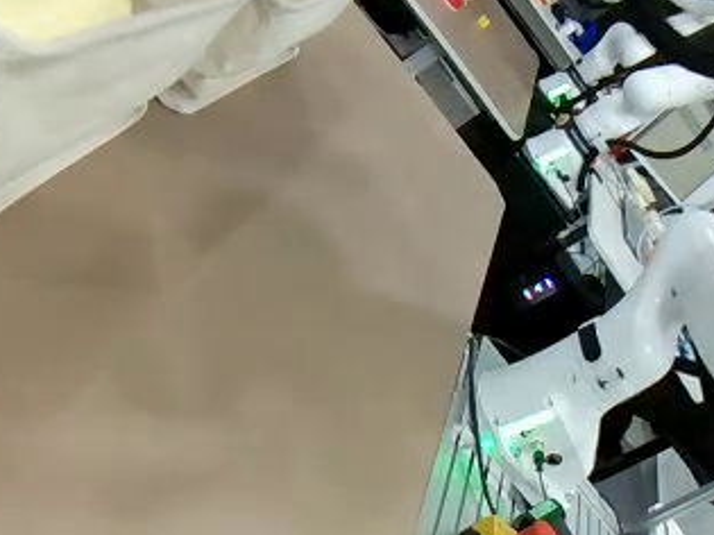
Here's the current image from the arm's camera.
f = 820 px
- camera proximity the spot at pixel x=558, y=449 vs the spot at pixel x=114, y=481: the spot at pixel x=114, y=481
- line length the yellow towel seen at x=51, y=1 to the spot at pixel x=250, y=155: 25.1 cm
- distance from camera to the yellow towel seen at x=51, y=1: 41.6 cm
